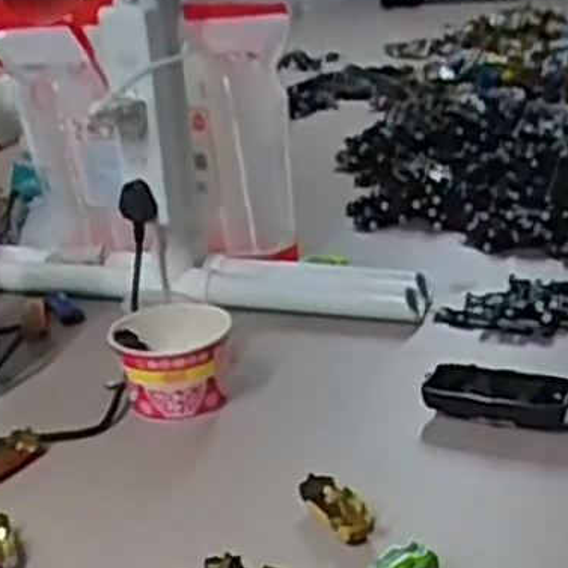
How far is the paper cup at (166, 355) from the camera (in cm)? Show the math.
Edges: (107, 338), (229, 338)
Actual size ≈ 9.7 cm
Size in the image = 229 − 107 = 122 px
Focal length ≈ 1080 px
Depth = focal length × actual size ÷ size in the image = 1080 × 9.7 ÷ 122 = 85.9 cm
